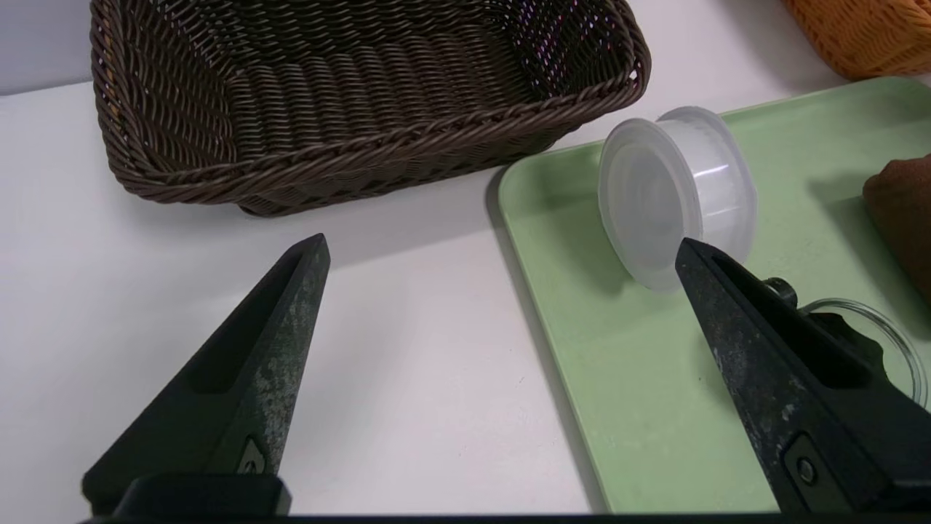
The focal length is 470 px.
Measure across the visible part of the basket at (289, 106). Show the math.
True size ~ 27.6 cm
Opposite edges: (97, 108), (621, 108)
Apparent size = 621 - 97 = 524 px
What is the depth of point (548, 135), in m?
0.306
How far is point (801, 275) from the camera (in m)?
0.329
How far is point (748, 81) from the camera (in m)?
0.401
